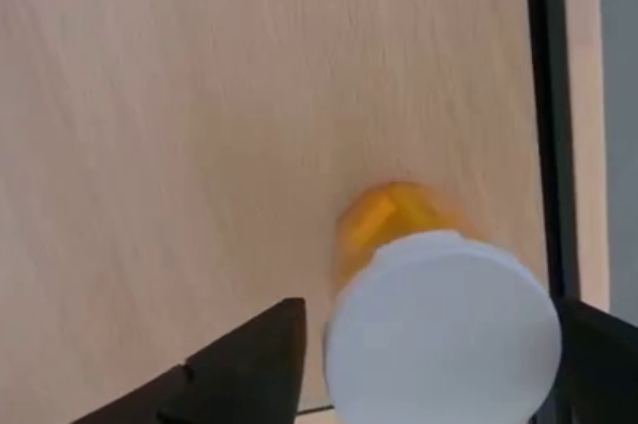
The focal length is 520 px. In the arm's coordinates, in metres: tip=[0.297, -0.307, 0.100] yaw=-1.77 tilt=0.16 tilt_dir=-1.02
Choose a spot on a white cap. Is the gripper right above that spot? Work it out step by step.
White cap: at (441, 336)
Where the gripper would land: (438, 317)
Error right in the image: about -0.003 m
Error up in the image: about 0.003 m
Image right, in the arm's axes = (cos(yaw), sin(yaw)) = (cos(-1.77), sin(-1.77)) = (-0.198, -0.980)
Image up, in the arm's axes = (-sin(yaw), cos(yaw)) = (0.980, -0.198)
Move = error right * image right + error up * image up = -0.003 * (-0.198, -0.980) + 0.003 * (0.980, -0.198) = (0.004, 0.002) m
Goal = tip + move = (0.297, -0.307) + (0.004, 0.002) = (0.301, -0.305) m
Length of the move = sqrt(0.004^2 + 0.002^2) = 0.004 m
Lined up (within 0.02 m)? 0.004 < 0.02, so yes
